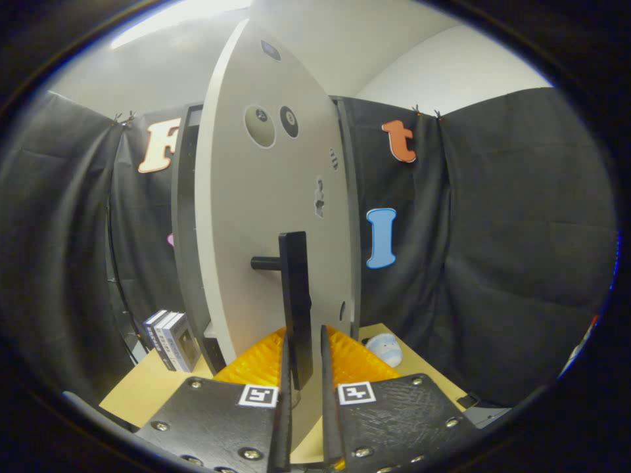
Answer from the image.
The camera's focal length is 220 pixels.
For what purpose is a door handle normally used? It is used to pull or push a door open or closed.
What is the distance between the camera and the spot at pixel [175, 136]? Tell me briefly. Somewhere near 712 millimetres.
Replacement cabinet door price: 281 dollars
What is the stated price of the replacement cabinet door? 281 dollars
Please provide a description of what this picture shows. A fisheye view shows a two-fingered gripper in front of an open, light-coloured door with a black handle, with dark curtains and decorative letters behind it.
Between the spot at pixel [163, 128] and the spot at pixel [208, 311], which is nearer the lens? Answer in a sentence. The nearer one is the spot at pixel [208, 311].
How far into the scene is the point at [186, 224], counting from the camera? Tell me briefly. About 409 millimetres.
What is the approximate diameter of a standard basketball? About 24 centimetres
